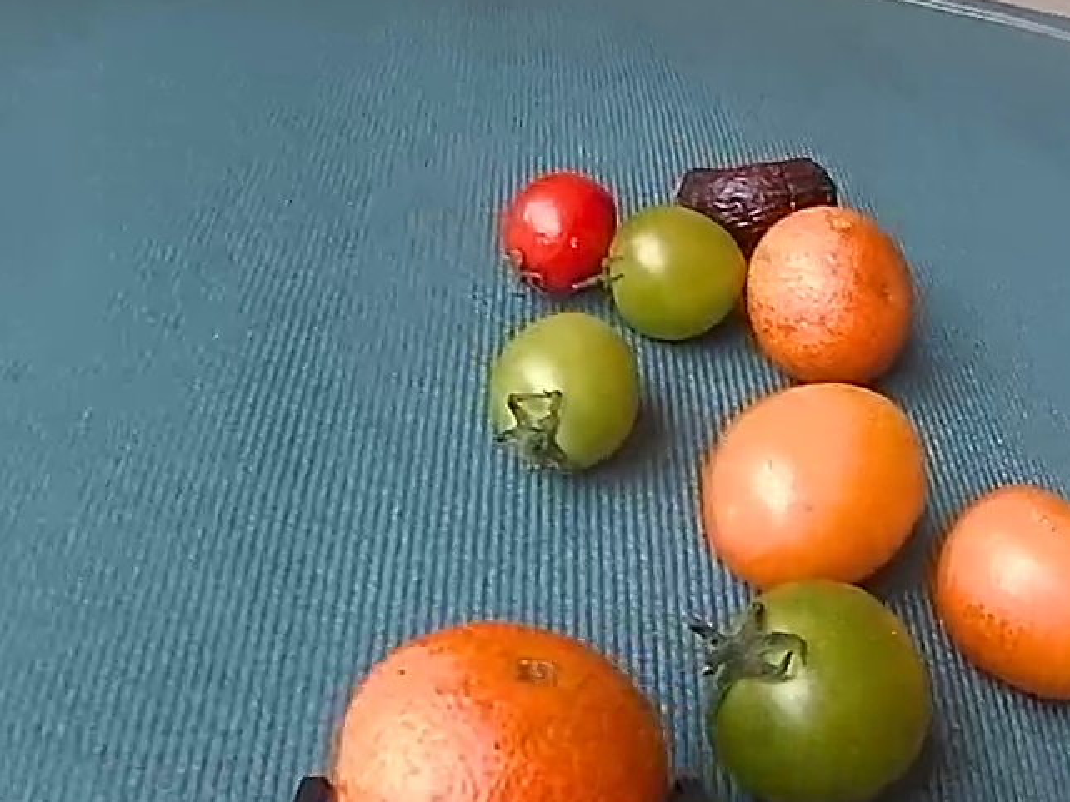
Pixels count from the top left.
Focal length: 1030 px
Which way must the camera pan, right or left, for the large green tomato located at [819, 696] to leave the frame without ever passing the middle? -> left
If a robot used the small red tomato located at [560, 229]'s position as its estimate of where the large green tomato located at [819, 696] is, which way would that estimate be off in the image, right or left? -> left
Applying a synthetic depth-of-field filter focused right near the lens, which would lose more detail, the small red tomato located at [560, 229] or the rough-skinned orange located at [502, 774]? -> the small red tomato
If things can only be pushed leftward in the camera's view, which of the rough-skinned orange located at [502, 774] or the dark fruit located at [757, 190] should be pushed to widen the gap between them? -> the rough-skinned orange
Starting at the dark fruit located at [757, 190] and applying the offset to the rough-skinned orange located at [502, 774] twice, on which side of the rough-skinned orange located at [502, 774] do you land, right or left? -> left
